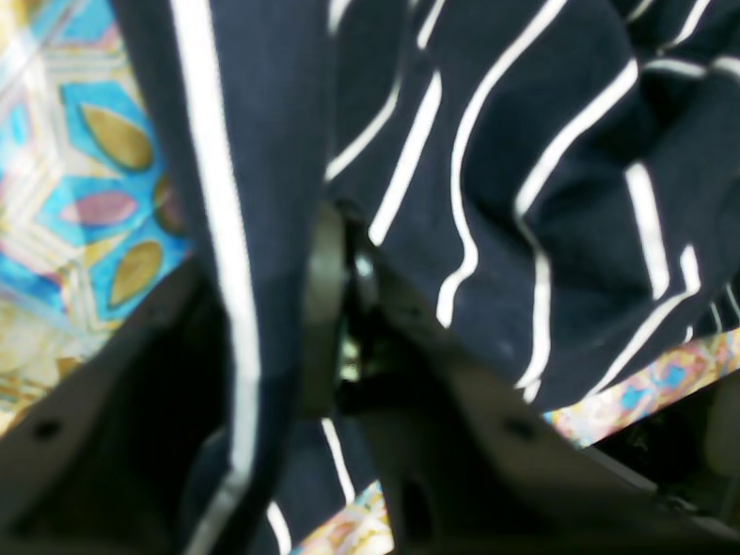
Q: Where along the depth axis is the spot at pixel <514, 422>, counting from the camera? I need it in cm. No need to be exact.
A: Around 7 cm.
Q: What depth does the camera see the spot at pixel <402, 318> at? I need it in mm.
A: The spot at pixel <402, 318> sits about 87 mm away.
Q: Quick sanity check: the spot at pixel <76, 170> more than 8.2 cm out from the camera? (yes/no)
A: Yes
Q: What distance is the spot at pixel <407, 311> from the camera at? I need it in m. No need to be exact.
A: Approximately 0.09 m.
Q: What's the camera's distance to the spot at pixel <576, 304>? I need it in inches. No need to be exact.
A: I'd estimate 7 in.
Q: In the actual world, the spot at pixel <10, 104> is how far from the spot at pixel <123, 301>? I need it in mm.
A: They're about 49 mm apart.
